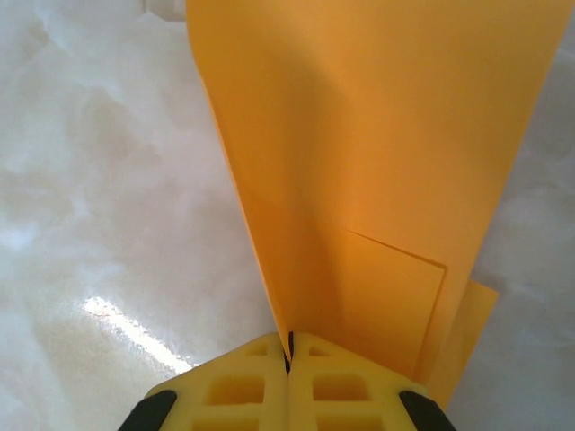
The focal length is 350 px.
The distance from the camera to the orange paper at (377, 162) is 3.6 inches.
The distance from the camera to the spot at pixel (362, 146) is 3.6 inches.
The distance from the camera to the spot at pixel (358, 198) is 3.6 inches.
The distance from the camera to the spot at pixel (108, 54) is 4.4 inches.
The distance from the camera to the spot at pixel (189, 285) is 4.0 inches.
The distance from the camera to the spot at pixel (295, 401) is 2.4 inches.
